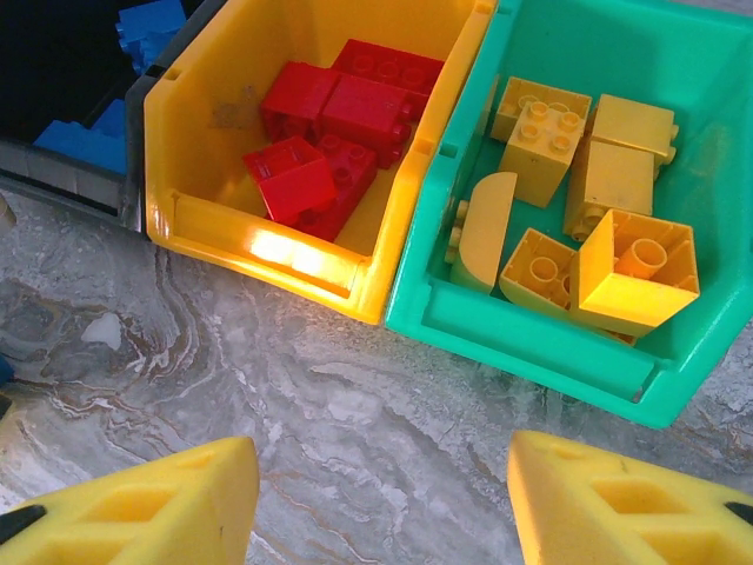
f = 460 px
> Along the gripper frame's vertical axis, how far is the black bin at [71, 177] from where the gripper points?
Should be 0.9 inches up.
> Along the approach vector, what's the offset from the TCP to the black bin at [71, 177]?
6.2 inches in the pointing direction.
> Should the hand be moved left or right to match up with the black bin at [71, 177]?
I'm going with left.
